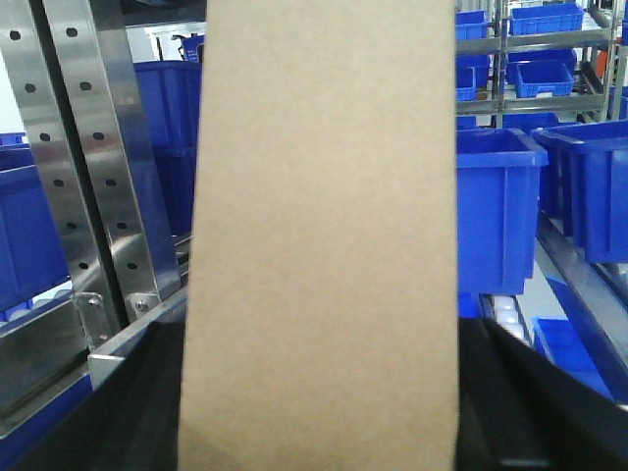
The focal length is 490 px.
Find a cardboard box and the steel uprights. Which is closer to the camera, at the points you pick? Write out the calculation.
Cardboard box: pixel (319, 236), depth ≈ 8.6 cm
Steel uprights: pixel (106, 158), depth ≈ 51.0 cm
Depths: 8.6 < 51.0
Answer: cardboard box
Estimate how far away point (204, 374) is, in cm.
8.6
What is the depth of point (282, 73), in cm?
8.8
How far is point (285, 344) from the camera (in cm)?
8.6
